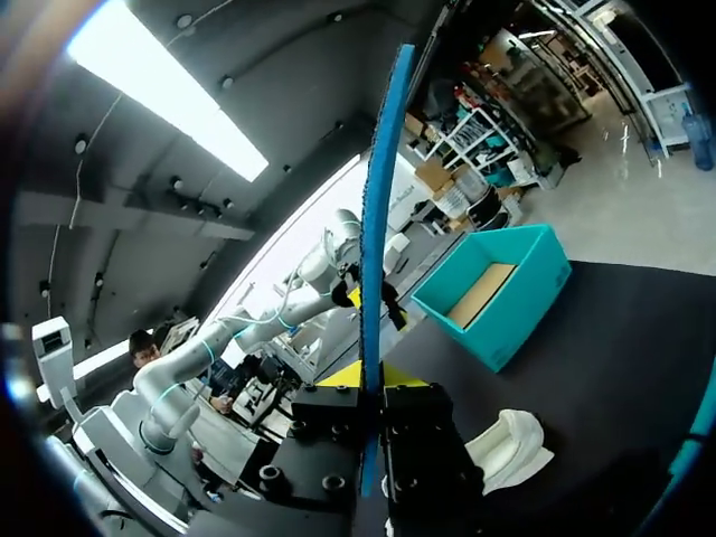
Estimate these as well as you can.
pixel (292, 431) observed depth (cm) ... 6
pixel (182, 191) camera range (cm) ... 223
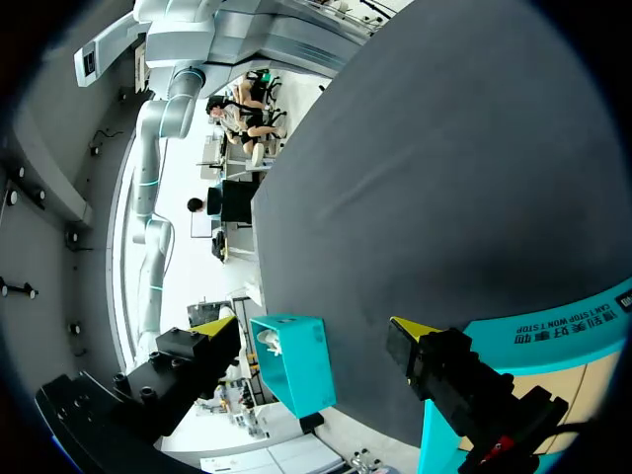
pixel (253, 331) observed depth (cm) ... 80
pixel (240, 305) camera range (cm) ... 306
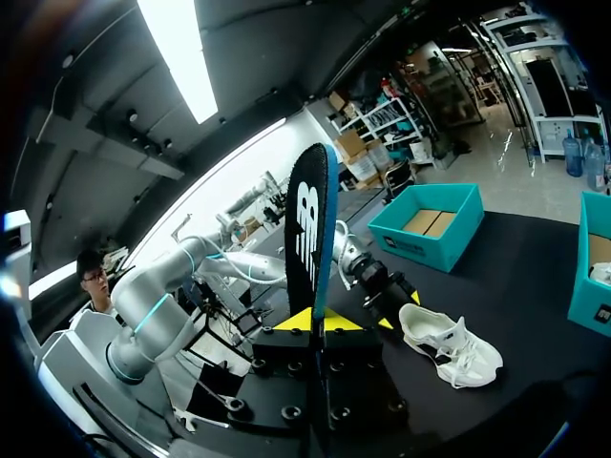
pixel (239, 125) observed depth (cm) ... 413
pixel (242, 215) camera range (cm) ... 433
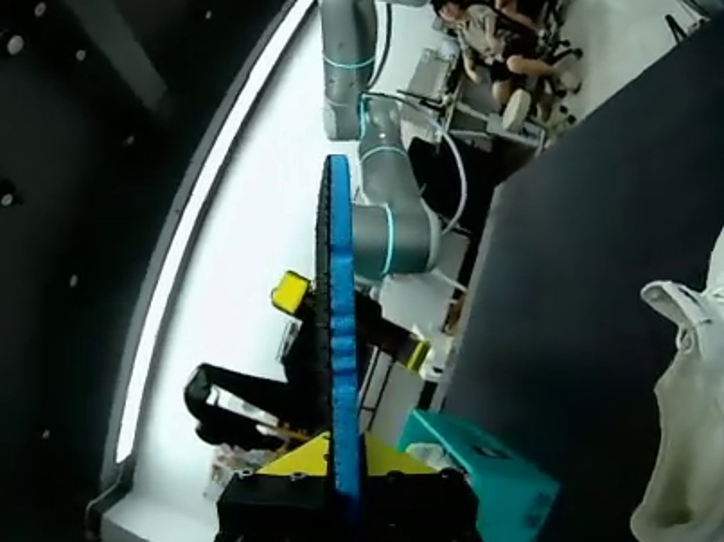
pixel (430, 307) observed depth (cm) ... 329
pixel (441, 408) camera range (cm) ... 94
